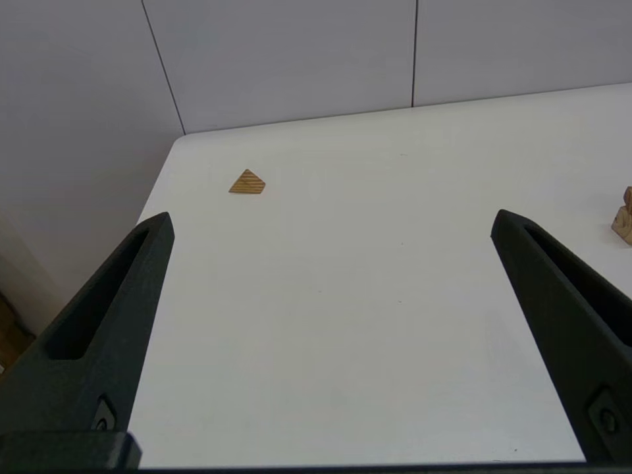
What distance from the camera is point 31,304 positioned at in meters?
1.10

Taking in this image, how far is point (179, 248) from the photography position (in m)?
0.51

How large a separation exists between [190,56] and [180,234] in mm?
319

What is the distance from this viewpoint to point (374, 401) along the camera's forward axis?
33.6 cm

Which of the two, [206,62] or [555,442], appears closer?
[555,442]

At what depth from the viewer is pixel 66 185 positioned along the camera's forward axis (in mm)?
810

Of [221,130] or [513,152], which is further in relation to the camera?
[221,130]

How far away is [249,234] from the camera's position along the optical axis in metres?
0.51

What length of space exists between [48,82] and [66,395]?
785 mm

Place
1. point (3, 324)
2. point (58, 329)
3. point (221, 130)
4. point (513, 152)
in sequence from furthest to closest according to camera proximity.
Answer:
point (3, 324) → point (221, 130) → point (513, 152) → point (58, 329)

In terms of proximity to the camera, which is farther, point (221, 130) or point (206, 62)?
point (221, 130)

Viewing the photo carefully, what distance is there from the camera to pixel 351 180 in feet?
1.91

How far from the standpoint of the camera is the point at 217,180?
0.62 m

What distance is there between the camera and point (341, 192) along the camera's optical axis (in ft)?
1.84

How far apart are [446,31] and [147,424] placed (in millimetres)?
665

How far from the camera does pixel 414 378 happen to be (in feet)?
1.14

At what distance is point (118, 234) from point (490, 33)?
2.600 feet

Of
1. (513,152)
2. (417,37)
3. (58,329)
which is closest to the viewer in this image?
(58,329)

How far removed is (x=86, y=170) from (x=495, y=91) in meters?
0.75

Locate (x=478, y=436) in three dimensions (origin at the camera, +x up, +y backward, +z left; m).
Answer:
(-0.145, -0.308, -0.119)

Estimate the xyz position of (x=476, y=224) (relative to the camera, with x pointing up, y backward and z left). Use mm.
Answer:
(14, -486, -183)

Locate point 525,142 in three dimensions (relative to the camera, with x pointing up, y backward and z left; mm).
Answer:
(135, -612, -300)

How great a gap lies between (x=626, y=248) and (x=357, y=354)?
30.3 cm
